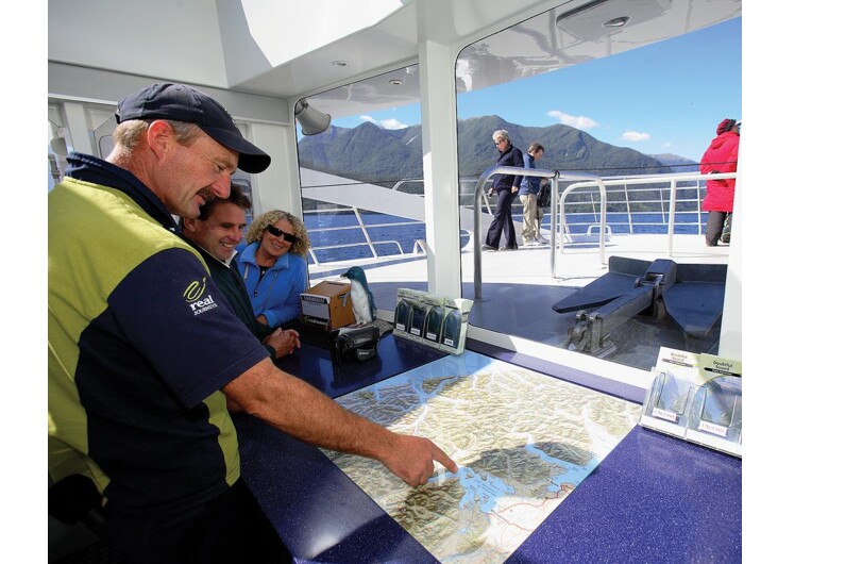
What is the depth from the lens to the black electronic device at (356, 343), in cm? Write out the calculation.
Opposite edges: (332, 339), (379, 339)
Real size parallel to the image plane ≈ 21.6 cm
Size in the image = 379 − 332 = 47 px
Focal length ≈ 430 px
Distance from the camera = focal length × real size ÷ size in the image = 430 × 21.6 ÷ 47 = 197.6 cm
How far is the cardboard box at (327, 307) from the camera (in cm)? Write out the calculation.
Opposite edges: (300, 304), (352, 304)
Real size parallel to the image plane ≈ 28.0 cm
Size in the image = 352 − 300 = 52 px
Distance from the camera = focal length × real size ÷ size in the image = 430 × 28.0 ÷ 52 = 231.5 cm
